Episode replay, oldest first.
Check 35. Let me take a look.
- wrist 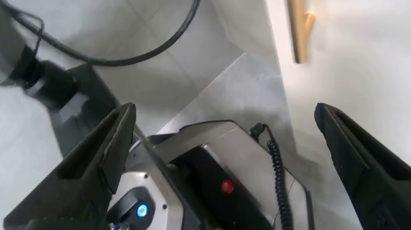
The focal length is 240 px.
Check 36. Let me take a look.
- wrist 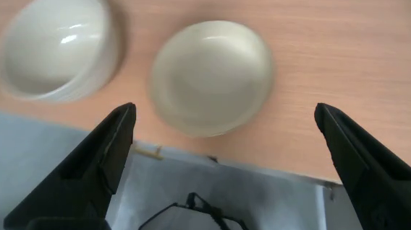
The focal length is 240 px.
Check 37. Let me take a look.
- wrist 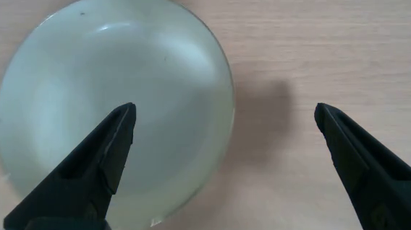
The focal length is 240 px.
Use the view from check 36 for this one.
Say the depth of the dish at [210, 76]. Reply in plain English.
It's 298 millimetres away.
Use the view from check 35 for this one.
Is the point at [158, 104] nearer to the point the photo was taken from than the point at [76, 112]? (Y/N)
N
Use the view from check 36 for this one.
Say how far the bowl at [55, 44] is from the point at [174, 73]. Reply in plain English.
Just about 180 millimetres.
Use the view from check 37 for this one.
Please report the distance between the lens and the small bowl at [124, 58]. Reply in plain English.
The depth is 179 millimetres.
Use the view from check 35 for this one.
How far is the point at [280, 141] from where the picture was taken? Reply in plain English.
Around 763 millimetres.
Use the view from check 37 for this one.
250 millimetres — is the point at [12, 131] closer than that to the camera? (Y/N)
Y
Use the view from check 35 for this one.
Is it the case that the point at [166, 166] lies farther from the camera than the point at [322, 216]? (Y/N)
N
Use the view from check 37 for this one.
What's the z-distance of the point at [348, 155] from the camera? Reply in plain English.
It's 92 millimetres away.
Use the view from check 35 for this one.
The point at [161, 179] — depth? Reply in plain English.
435 millimetres or so.
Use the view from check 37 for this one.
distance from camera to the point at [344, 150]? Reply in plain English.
That's 94 millimetres.
